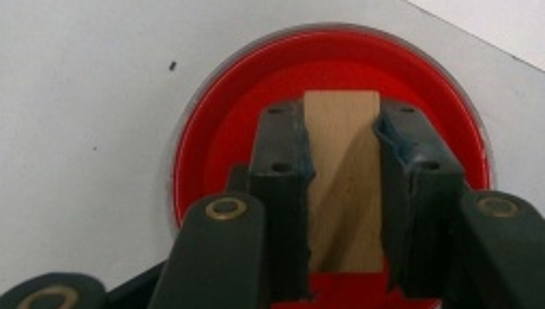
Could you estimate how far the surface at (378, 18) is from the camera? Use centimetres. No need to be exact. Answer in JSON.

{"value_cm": 13}

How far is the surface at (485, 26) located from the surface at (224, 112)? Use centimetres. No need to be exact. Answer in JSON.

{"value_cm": 7}

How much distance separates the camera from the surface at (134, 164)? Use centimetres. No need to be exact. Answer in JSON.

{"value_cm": 13}

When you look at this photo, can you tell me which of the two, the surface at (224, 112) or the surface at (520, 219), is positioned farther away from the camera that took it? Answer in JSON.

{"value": "surface at (224, 112)"}

